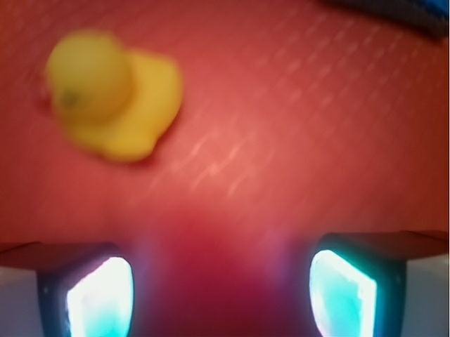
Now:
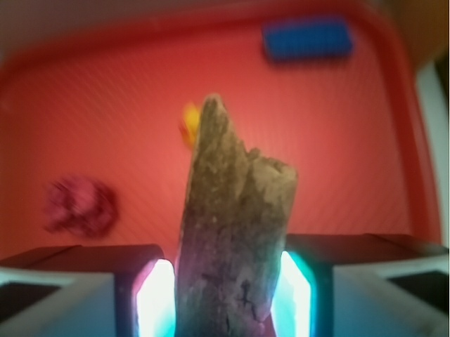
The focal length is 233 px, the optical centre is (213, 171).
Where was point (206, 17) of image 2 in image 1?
out of view
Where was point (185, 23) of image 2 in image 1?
out of view
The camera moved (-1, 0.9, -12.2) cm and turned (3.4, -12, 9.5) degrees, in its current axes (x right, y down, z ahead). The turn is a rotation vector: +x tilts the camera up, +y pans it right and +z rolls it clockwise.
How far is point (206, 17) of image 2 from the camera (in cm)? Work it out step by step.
Match in image 1: out of view, so can't triangulate
Depth by eye ≈ 20.0 cm
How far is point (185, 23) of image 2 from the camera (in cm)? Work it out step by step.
Match in image 1: out of view, so can't triangulate
Depth by eye ≈ 20.1 cm
